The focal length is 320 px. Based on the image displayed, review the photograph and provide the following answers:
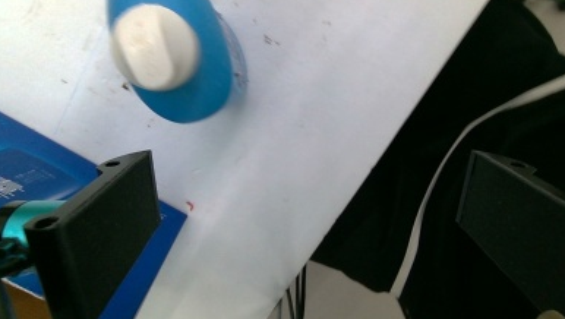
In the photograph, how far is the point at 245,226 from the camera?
1.150 ft

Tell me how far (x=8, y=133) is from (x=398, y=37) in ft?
1.219

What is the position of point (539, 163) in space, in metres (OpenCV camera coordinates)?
(0.299, 0.004, 0.370)

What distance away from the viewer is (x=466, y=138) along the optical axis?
0.426 meters

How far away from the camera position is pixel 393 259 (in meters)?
0.464

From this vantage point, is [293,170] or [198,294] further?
[198,294]

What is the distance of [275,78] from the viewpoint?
31.2 cm

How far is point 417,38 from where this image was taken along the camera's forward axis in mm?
310

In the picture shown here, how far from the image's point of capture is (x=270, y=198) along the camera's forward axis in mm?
344

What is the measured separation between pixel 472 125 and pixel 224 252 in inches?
14.39

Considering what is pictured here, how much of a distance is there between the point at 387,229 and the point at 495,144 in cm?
17.6

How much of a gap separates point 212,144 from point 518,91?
0.403 metres

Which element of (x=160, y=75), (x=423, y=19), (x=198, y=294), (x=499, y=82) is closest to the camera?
(x=160, y=75)

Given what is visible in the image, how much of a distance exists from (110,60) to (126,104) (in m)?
0.043

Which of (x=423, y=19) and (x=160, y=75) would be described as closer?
(x=160, y=75)

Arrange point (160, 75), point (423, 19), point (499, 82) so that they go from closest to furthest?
point (160, 75)
point (423, 19)
point (499, 82)

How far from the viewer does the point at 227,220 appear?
348 mm

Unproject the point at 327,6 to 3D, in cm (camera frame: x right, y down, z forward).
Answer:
(4.2, -14.4, 29.7)

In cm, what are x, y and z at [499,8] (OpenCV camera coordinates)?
(28.9, -20.2, 42.0)

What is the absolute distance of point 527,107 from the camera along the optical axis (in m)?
0.404

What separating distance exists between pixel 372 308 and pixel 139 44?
125.1 cm

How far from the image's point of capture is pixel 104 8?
286 mm

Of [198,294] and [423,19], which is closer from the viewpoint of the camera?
[423,19]
